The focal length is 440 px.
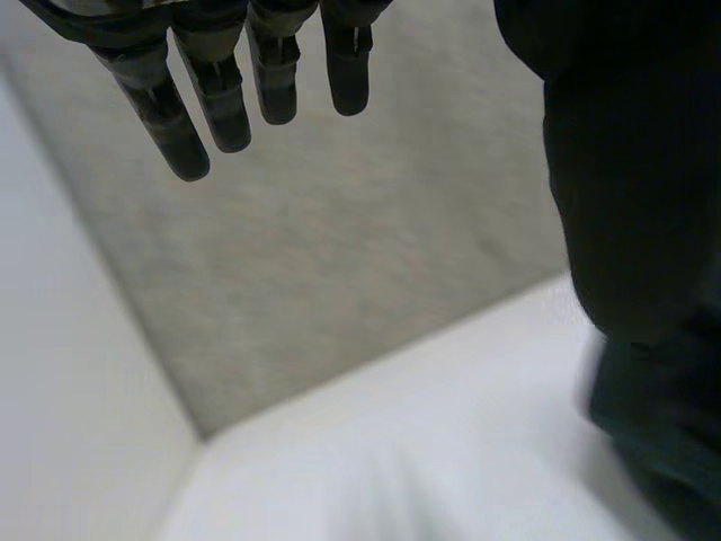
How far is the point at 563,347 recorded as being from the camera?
0.534m

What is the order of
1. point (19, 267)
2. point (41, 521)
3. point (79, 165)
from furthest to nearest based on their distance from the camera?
point (79, 165), point (19, 267), point (41, 521)

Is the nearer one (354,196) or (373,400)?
(373,400)

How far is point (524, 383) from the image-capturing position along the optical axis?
19.56 inches

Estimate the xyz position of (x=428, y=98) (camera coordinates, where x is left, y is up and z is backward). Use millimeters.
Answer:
(-109, 285, -716)

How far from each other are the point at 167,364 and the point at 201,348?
0.064m

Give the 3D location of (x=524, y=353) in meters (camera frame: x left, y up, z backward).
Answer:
(-0.208, -0.101, -0.565)

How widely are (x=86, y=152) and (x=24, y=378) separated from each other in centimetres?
38.1

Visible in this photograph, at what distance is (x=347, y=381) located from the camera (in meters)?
0.730

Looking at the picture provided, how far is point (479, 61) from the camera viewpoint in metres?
0.714

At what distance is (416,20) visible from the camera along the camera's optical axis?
696 mm

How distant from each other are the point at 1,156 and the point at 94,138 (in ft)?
0.420

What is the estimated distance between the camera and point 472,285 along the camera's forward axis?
30.27 inches

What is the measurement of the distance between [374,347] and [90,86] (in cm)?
61.3

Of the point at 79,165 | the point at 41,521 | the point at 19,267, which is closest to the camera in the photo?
the point at 41,521

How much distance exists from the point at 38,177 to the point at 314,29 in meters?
0.472

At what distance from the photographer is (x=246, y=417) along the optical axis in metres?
0.767

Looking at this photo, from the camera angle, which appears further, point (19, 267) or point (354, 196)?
point (354, 196)

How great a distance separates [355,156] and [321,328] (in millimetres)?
293

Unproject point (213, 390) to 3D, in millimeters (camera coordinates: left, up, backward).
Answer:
(254, -200, -757)

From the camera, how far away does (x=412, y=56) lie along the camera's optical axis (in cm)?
70.4

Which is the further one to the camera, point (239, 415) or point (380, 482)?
point (239, 415)

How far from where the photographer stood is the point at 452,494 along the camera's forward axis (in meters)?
0.386
